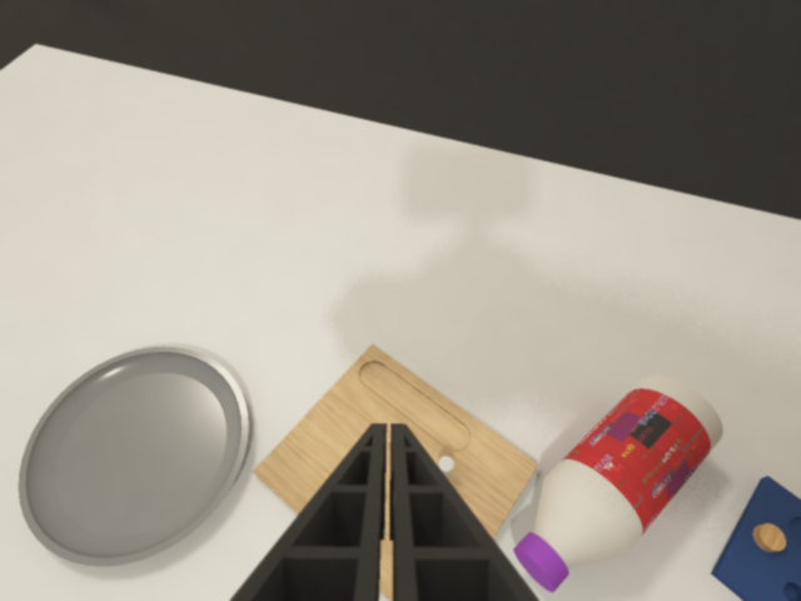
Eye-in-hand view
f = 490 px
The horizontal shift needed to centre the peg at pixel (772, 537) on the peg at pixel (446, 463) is 210 mm.
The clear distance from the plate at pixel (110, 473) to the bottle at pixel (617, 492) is 181 mm.
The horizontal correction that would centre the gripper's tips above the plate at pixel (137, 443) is 181 mm.
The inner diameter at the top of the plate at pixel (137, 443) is 139 mm.
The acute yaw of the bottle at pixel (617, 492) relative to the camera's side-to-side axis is 40°.
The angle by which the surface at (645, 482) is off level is 18°.
